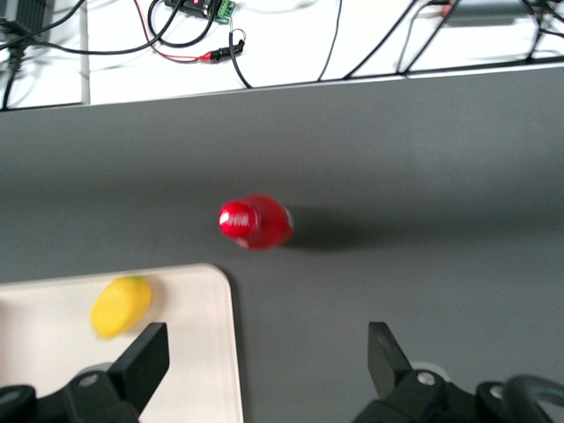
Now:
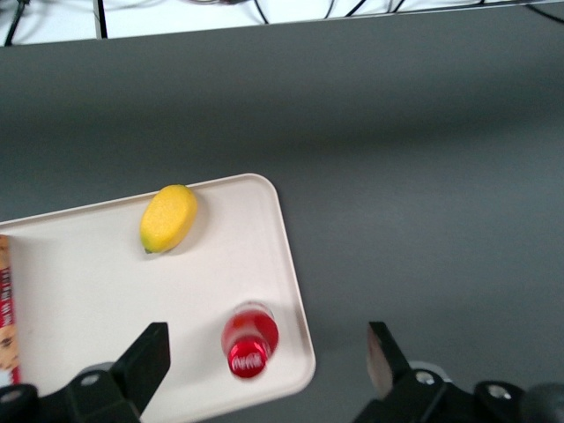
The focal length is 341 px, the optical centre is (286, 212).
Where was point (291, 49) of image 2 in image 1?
[271, 121]
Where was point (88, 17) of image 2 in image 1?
[76, 79]
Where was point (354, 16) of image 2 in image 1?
[353, 79]
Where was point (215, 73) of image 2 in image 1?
[187, 146]
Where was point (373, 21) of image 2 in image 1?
[375, 87]
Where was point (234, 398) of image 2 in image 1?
out of view
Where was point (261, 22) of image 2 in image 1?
[242, 86]
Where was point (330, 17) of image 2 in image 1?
[324, 79]
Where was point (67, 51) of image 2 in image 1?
[52, 117]
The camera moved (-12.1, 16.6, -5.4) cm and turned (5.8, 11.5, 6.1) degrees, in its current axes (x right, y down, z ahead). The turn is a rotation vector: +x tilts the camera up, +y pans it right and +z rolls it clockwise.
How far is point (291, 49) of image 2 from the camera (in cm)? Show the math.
In image 1: (271, 121)
Lens distortion: small
With the camera's turn undone = (271, 121) rotated by (-5.8, -11.5, -6.1) degrees = (194, 161)
Shift in y = 161 − 49 = 112 px
Pixels from centre = 161 − 212 = -51 px
Depth = (focal length × move down − pixels from centre × move ahead) ÷ shift = (341 × 16.6 − (-51) × (-5.4)) ÷ 112 = (5660.6 − 275.4) ÷ 112 = 5385.2 ÷ 112 = 48.1 cm
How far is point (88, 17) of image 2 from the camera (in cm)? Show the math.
In image 1: (76, 79)
Lens distortion: small
With the camera's turn undone = (76, 79) rotated by (-5.8, -11.5, -6.1) degrees = (-37, 129)
Shift in x = -37 − 88 = -125 px
Pixels from centre = -37 − 286 = -323 px
Depth = (focal length × move right − pixels from centre × move ahead) ÷ shift = (341 × (-12.1) − (-323) × (-5.4)) ÷ (-125) = (-4126.1 − 1744.2) ÷ (-125) = -5870.3 ÷ (-125) = 47.0 cm
